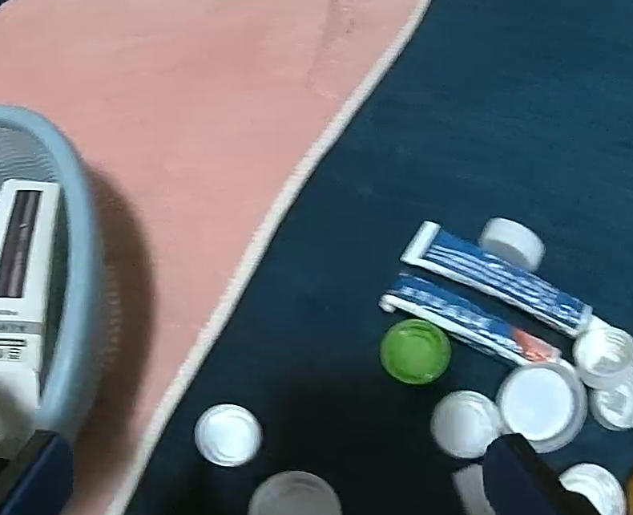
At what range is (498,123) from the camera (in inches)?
10.19

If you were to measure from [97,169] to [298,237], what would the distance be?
5.73 inches

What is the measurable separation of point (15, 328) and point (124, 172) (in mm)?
139

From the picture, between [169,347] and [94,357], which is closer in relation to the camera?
[94,357]

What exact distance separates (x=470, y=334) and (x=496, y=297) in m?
0.03

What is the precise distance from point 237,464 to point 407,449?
3.00 inches

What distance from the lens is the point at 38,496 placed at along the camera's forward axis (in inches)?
3.04

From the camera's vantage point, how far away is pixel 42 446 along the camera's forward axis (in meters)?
0.09

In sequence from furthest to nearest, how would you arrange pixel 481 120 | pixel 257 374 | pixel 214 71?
pixel 214 71 → pixel 481 120 → pixel 257 374

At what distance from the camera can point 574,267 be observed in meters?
0.22

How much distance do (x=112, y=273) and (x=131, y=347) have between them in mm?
47

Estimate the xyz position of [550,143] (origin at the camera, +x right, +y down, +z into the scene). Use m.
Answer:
(0.131, -0.066, 0.248)

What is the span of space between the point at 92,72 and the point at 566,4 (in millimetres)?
361

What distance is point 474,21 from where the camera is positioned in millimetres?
296

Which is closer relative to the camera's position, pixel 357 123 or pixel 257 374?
pixel 257 374

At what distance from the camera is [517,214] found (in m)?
0.23

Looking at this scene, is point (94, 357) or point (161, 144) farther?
point (161, 144)

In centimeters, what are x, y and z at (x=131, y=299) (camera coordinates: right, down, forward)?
(-9.9, 2.1, 24.8)

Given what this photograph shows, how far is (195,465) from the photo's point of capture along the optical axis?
0.21m

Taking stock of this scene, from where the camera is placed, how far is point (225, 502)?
7.81 inches

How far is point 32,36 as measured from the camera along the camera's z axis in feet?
1.23

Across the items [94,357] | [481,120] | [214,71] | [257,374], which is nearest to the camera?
[94,357]

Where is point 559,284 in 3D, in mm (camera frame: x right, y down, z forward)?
(117, 10, 215)
